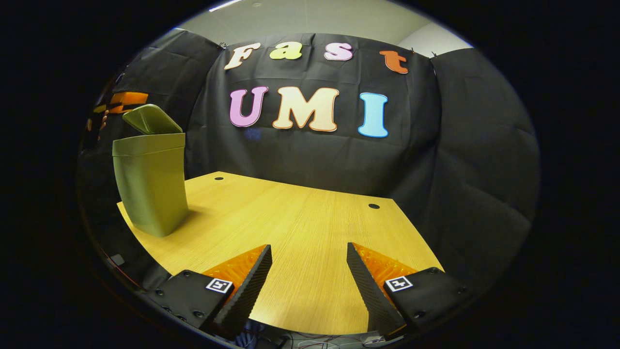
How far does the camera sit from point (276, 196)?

0.699 m

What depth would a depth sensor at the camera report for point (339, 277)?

0.272 m

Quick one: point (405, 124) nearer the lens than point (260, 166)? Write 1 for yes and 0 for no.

1

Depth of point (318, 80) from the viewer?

0.725 m

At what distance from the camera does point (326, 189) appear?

0.896 m

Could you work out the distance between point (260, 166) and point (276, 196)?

0.347 m

